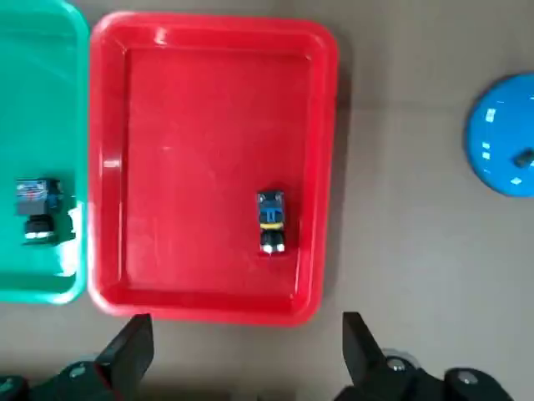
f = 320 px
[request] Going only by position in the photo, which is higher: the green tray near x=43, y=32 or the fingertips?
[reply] In the photo, the green tray near x=43, y=32 appears higher than the fingertips.
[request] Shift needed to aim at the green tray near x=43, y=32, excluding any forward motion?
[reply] The offset is 9.7 inches to the left and 8.7 inches up.
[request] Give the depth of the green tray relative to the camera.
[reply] The depth is 14.4 inches.
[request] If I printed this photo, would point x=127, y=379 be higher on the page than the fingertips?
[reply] No.
